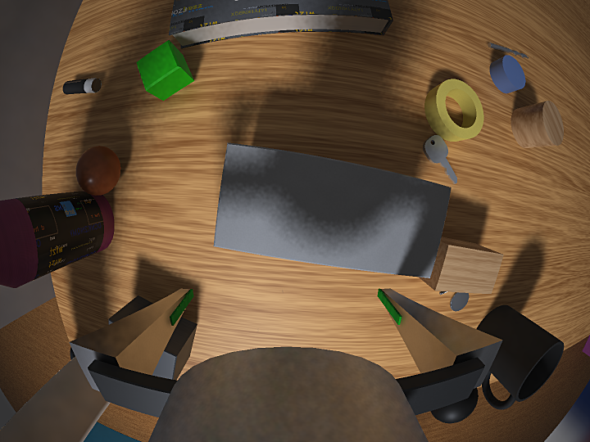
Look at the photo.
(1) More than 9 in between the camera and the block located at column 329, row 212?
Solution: Nope.
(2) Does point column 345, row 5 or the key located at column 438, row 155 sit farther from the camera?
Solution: The key located at column 438, row 155.
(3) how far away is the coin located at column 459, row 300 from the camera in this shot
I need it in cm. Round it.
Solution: 19 cm.
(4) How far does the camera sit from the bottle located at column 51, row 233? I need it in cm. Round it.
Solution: 11 cm.
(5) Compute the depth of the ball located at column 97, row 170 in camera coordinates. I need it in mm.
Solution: 140 mm.
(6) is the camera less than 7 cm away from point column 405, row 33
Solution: Nope.
